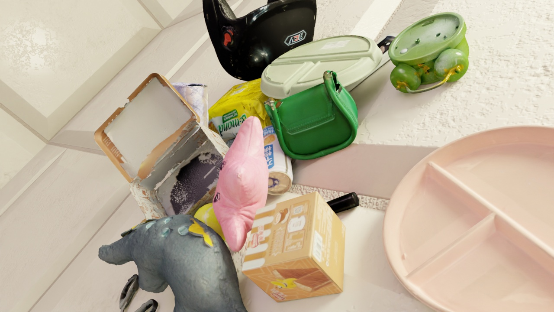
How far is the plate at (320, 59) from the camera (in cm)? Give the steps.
Opposite edges: (262, 73), (382, 57)
Actual size ≈ 22.3 cm
Apparent size = √((382 - 262)² + (73 - 57)²) = 121 px
Focal length ≈ 400 px
Distance from the camera = focal length × actual size / apparent size = 400 × 22.3 / 121 = 73.7 cm
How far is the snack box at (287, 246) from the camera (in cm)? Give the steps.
Opposite edges: (296, 197), (296, 299)
Actual size ≈ 12.5 cm
Apparent size = 299 - 197 = 102 px
Distance from the camera = focal length × actual size / apparent size = 400 × 12.5 / 102 = 49.0 cm
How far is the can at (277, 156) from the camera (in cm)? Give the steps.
Opposite edges: (271, 125), (278, 195)
Actual size ≈ 11.9 cm
Apparent size = √((278 - 271)² + (195 - 125)²) = 70 px
Distance from the camera = focal length × actual size / apparent size = 400 × 11.9 / 70 = 68.0 cm
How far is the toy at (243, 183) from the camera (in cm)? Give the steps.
Opposite edges: (258, 118), (229, 249)
Actual size ≈ 18.7 cm
Apparent size = √((258 - 229)² + (249 - 118)²) = 134 px
Distance from the camera = focal length × actual size / apparent size = 400 × 18.7 / 134 = 55.8 cm
